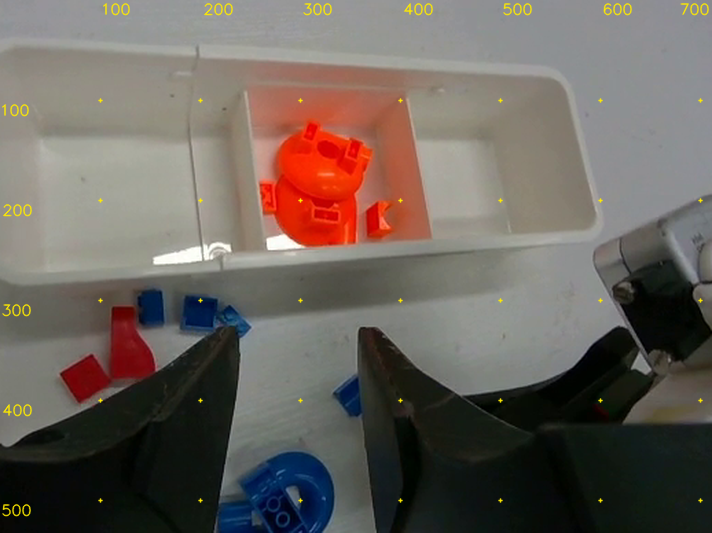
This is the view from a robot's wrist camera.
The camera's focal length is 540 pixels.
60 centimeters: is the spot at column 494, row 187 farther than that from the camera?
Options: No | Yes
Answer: No
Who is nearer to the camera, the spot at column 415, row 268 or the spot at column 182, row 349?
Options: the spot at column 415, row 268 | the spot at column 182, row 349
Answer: the spot at column 182, row 349
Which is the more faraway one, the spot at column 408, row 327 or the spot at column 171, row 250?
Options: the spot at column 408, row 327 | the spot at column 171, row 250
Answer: the spot at column 408, row 327
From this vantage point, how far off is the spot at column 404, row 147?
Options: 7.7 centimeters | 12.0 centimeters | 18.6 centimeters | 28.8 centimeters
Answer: 28.8 centimeters
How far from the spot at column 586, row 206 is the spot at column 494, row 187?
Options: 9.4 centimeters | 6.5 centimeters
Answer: 6.5 centimeters
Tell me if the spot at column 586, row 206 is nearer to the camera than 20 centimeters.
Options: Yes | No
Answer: No
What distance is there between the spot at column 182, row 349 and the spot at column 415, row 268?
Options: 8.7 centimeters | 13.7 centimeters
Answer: 13.7 centimeters
